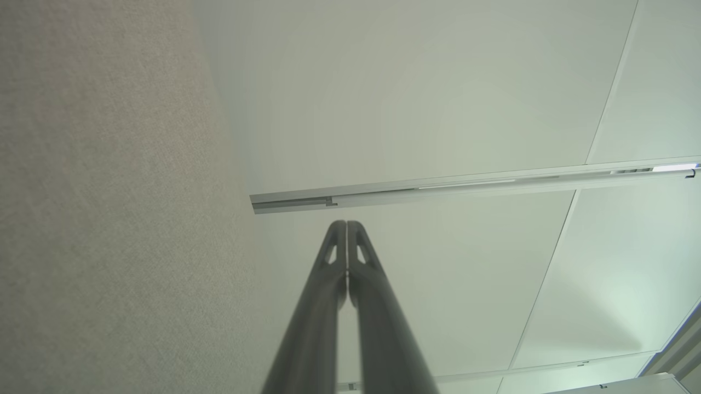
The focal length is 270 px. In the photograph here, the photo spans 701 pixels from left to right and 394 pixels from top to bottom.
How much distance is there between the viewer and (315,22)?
0.579 meters

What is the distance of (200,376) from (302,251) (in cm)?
64.7

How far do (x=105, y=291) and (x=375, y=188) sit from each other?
0.680 metres

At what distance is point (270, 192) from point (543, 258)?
0.975 m

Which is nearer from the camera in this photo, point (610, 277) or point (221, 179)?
point (221, 179)

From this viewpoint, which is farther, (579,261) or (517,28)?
(579,261)

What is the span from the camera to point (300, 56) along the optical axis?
610mm

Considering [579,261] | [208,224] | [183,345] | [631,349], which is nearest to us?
[183,345]

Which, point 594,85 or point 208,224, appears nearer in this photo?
point 208,224

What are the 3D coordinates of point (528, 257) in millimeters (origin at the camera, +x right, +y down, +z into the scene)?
(637, 173, 951)

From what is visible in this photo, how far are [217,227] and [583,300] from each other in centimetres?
141.4

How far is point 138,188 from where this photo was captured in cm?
19.5

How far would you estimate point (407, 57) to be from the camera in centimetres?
62.3

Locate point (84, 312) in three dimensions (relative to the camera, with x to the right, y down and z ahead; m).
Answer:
(-0.153, 0.059, 0.145)

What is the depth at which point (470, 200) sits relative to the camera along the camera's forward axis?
2.719 feet

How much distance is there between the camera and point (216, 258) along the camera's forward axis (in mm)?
299

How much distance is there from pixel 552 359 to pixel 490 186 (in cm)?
110.0

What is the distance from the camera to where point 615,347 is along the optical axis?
4.137 feet

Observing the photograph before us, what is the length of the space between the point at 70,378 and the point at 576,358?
1.838 metres

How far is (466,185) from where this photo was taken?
80.2 centimetres

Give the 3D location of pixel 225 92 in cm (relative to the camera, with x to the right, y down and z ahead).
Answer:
(-30.2, -28.2, 63.4)

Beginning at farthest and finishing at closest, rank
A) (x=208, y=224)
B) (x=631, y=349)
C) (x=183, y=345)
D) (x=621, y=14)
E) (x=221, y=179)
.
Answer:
(x=631, y=349) → (x=621, y=14) → (x=221, y=179) → (x=208, y=224) → (x=183, y=345)

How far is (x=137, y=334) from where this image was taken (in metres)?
0.180
